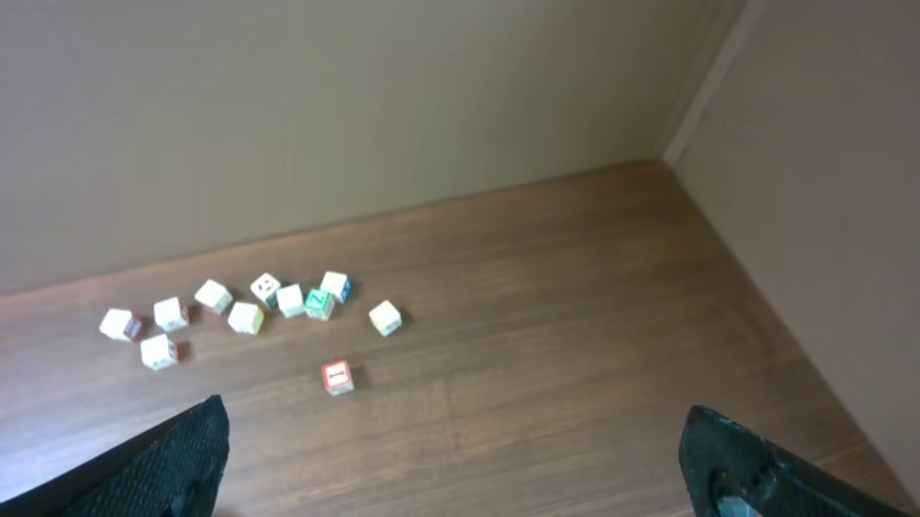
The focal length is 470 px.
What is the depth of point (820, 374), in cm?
61.6
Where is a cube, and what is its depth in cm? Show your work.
Location: (158, 349)
Edge pixels: (143, 358), (175, 347)
Size in the image = sqrt((175 - 143)^2 + (358 - 347)^2) = 34 px
Actual size: about 4.0 cm
Distance from the camera = focal length * actual size / size in the image = 470 * 4.0 / 34 = 55.3 cm
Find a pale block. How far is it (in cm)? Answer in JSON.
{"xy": [170, 310], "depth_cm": 61.9}
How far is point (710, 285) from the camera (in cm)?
69.3
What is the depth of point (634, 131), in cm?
76.4
